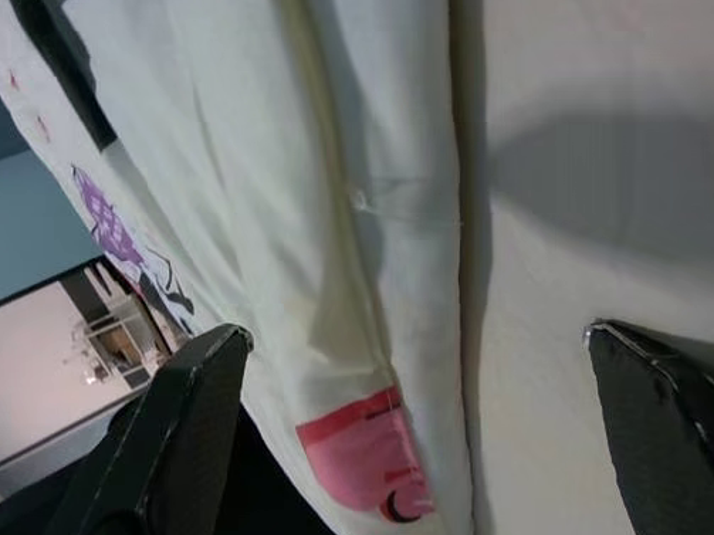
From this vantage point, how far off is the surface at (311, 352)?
Roughly 146 mm.
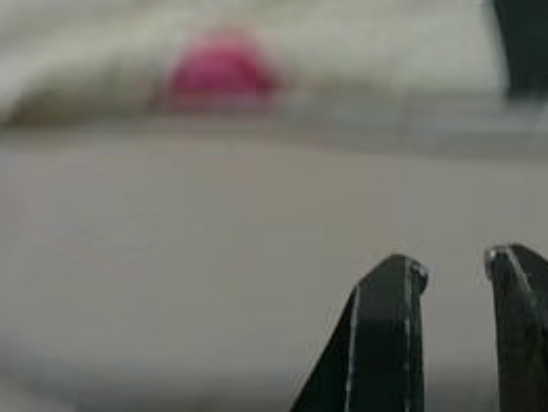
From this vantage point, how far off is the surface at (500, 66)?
Roughly 365 mm.
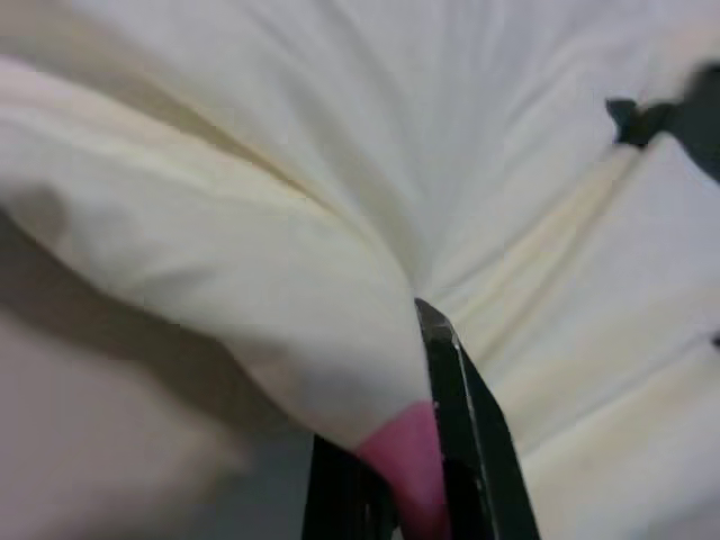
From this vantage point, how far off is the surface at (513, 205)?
Roughly 113 mm.
